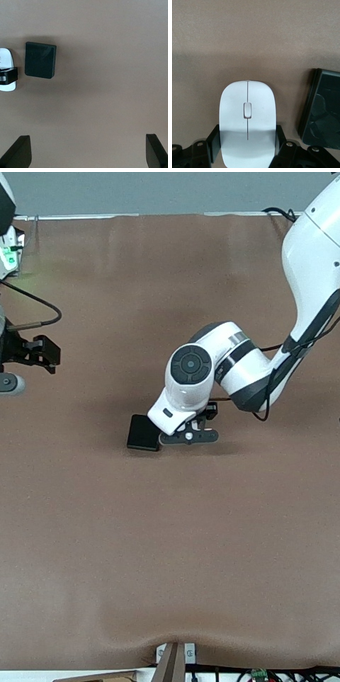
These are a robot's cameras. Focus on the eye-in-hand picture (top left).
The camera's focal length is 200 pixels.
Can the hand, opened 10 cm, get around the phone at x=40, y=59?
Yes.
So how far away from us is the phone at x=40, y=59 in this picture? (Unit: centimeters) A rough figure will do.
Approx. 47 cm.
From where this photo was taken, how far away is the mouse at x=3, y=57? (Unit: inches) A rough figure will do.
Approx. 19 in.
